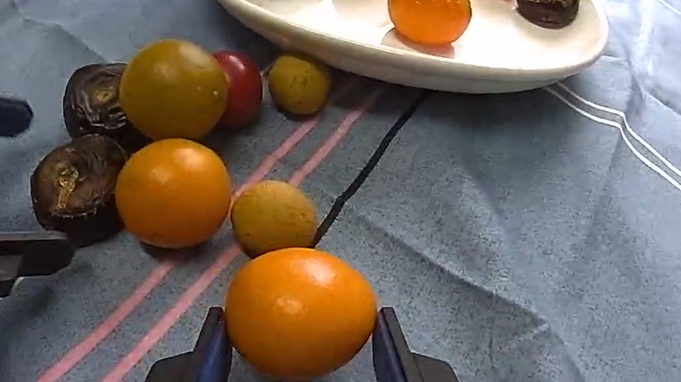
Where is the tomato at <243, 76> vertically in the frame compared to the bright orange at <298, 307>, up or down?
Up
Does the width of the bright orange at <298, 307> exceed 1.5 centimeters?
Yes
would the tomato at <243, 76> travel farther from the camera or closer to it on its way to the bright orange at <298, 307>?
Closer
